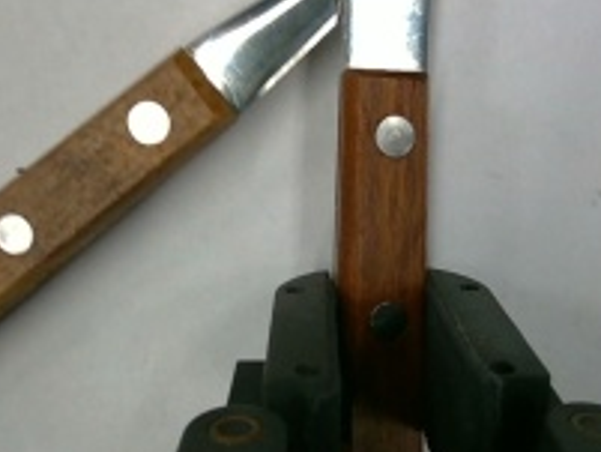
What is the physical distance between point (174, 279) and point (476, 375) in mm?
57

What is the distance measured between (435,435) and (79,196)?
6.2 cm

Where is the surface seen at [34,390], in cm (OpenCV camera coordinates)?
(-4.5, 2.8, 11.0)

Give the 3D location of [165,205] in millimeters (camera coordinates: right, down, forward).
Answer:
(-22, -3, 109)

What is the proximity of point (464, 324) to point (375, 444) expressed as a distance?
0.02m

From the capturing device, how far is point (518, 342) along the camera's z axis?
0.07 m

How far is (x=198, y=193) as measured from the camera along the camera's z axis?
0.11 m

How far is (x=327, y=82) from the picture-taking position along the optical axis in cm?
10.7

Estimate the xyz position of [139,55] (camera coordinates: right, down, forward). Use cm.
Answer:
(-2.6, -2.7, 10.8)

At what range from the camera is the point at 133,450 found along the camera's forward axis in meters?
0.11

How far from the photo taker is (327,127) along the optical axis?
4.22 inches

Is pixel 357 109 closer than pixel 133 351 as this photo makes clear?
Yes

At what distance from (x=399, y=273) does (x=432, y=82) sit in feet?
0.12

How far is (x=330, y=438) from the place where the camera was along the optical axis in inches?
2.58

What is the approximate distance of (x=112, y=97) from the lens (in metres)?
0.11

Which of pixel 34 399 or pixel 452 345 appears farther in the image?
pixel 34 399

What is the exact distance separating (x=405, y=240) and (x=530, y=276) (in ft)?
0.11

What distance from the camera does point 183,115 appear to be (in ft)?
0.32

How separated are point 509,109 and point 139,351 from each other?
0.07 m

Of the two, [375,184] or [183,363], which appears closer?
[375,184]

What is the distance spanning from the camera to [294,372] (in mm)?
69
